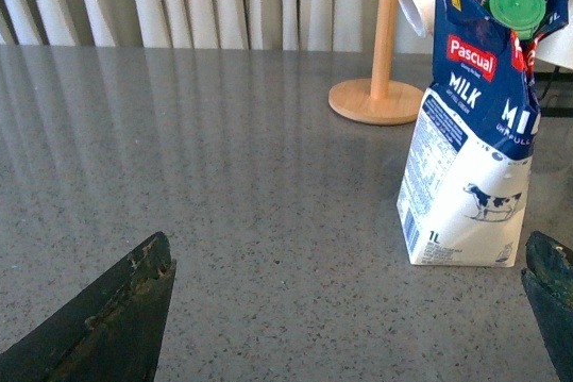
how far left or right do the fingers have to go to be in line with the milk at column 478, row 112
(Unit: metres) No need to be exact. Format: JSON Positive means left.

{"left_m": -0.09}

How far should the end effector advance along its axis to be level with the milk at column 478, row 112? (Unit: metres) No need to be exact. Format: JSON

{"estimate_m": 0.15}

